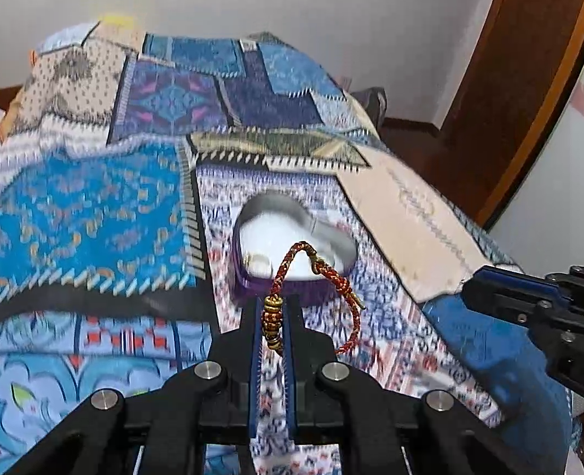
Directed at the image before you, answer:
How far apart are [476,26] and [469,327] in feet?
7.227

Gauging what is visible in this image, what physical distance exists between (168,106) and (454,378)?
56.9 centimetres

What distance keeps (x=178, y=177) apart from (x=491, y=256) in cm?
39.3

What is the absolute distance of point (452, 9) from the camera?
1506 mm

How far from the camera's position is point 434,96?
199.9cm

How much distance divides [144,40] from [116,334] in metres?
0.743

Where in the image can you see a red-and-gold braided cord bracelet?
[317, 283]

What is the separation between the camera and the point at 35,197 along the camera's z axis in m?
0.246

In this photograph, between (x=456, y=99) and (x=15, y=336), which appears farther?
(x=456, y=99)

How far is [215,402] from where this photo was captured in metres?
0.072

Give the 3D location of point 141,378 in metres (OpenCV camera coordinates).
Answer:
(-0.088, 0.085, 0.174)

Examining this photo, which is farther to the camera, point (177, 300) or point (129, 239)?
point (129, 239)

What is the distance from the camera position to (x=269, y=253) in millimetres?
251

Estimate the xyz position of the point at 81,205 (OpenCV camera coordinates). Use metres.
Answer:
(-0.188, -0.027, 0.259)

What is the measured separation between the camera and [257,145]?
15.87 inches

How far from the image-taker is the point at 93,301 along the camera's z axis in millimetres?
198

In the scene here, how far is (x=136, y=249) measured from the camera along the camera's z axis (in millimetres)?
257

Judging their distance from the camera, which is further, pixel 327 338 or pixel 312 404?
pixel 327 338

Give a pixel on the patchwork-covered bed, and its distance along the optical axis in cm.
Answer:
(81, 218), 24.9 cm
